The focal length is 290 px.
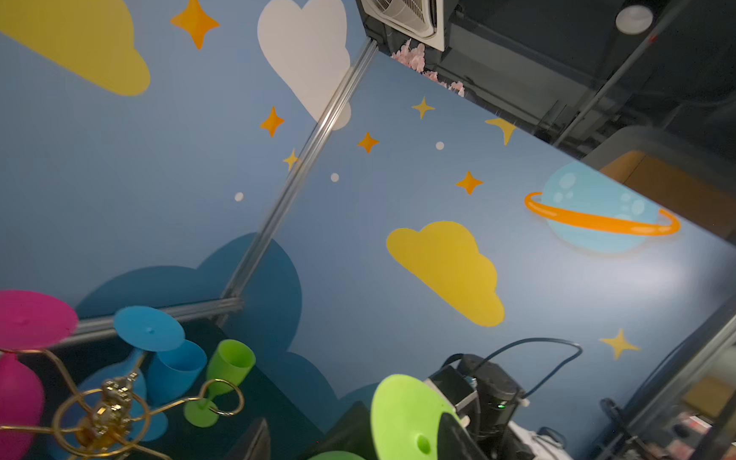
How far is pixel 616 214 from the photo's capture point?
27.92 inches

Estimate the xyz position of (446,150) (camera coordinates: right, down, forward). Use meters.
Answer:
(0.208, -0.192, 0.814)

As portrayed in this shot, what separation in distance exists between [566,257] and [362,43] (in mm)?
747

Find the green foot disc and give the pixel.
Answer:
(402,426)

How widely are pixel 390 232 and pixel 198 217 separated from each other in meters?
0.495

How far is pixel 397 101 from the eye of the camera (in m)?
0.860

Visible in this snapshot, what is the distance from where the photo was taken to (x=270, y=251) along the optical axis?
0.914 meters

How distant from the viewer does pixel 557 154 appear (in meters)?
0.753

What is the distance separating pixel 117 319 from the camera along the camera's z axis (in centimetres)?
29.6

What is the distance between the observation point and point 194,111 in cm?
53.7

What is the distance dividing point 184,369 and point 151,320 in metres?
0.256

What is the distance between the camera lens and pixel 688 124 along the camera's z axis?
8.127 ft

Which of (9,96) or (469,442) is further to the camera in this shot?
(9,96)

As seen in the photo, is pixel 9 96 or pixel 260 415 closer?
pixel 9 96

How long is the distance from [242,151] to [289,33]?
249 millimetres

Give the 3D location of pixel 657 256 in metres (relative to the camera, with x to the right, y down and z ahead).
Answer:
(0.649, 0.060, 0.679)

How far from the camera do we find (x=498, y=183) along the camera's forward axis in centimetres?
77.5

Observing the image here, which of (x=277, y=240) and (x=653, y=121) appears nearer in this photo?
(x=277, y=240)
